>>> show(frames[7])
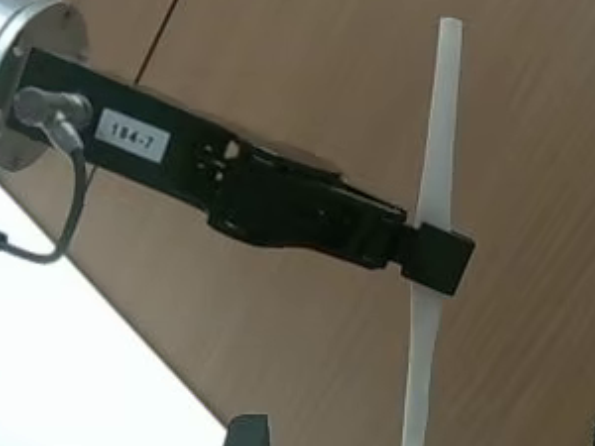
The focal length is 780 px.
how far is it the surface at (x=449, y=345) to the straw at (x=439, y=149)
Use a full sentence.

A straight line from the surface at (x=449, y=345) to the straw at (x=439, y=149) would be 30.0 cm long.

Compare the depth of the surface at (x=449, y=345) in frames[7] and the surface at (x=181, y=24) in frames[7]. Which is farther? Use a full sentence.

Of the surface at (x=449, y=345) in frames[7] and the surface at (x=181, y=24) in frames[7], the camera is farther from the surface at (x=181, y=24) in frames[7].

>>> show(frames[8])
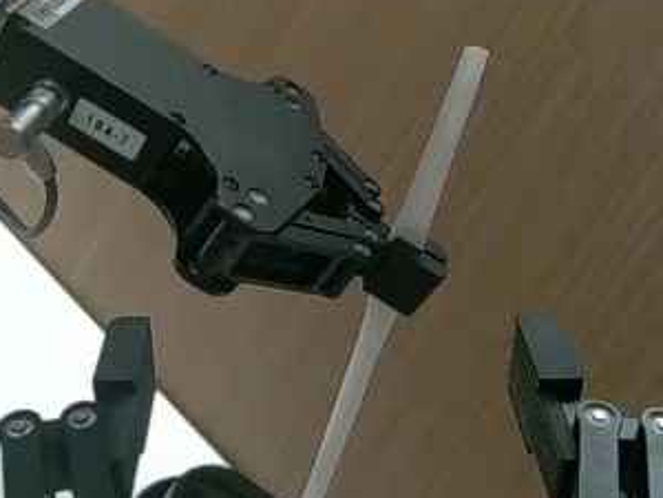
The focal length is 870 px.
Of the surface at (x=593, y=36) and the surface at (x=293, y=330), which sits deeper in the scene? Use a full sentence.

In terms of distance to the camera, between the surface at (x=593, y=36) and the surface at (x=293, y=330) the larger belongs to the surface at (x=293, y=330).

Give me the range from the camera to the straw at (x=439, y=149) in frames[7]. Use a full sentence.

The camera depth at the straw at (x=439, y=149) in frames[7] is 23.9 cm.

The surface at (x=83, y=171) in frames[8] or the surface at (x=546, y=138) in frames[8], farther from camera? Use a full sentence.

Measured from the camera, the farther of the surface at (x=83, y=171) in frames[8] and the surface at (x=546, y=138) in frames[8] is the surface at (x=83, y=171) in frames[8].

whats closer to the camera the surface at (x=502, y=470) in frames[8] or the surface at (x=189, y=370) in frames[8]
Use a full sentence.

Between the surface at (x=502, y=470) in frames[8] and the surface at (x=189, y=370) in frames[8], the lens is nearest to the surface at (x=502, y=470) in frames[8].

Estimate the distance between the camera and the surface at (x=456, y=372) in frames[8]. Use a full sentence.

Along the camera's viewing axis, the surface at (x=456, y=372) in frames[8] is 50.3 cm out.

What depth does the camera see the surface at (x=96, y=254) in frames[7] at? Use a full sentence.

The z-distance from the camera to the surface at (x=96, y=254) in frames[7] is 74.4 cm.

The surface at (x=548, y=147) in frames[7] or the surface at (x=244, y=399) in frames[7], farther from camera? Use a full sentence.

Depth comparison of the surface at (x=548, y=147) in frames[7] and the surface at (x=244, y=399) in frames[7]: the farther is the surface at (x=244, y=399) in frames[7].

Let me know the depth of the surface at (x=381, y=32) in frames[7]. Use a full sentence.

Along the camera's viewing axis, the surface at (x=381, y=32) in frames[7] is 56.8 cm out.

